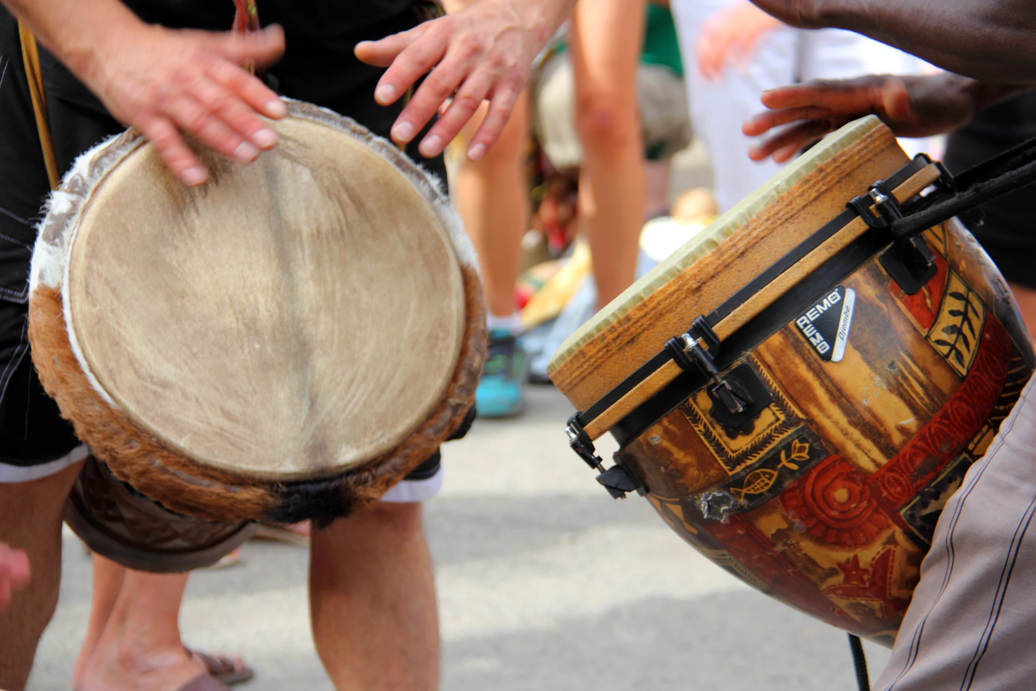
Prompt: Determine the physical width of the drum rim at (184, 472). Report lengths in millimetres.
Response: about 328 millimeters

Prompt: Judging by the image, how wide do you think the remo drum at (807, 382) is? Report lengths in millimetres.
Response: about 338 millimeters

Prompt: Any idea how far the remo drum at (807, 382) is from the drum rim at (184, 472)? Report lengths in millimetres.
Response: about 462 millimeters

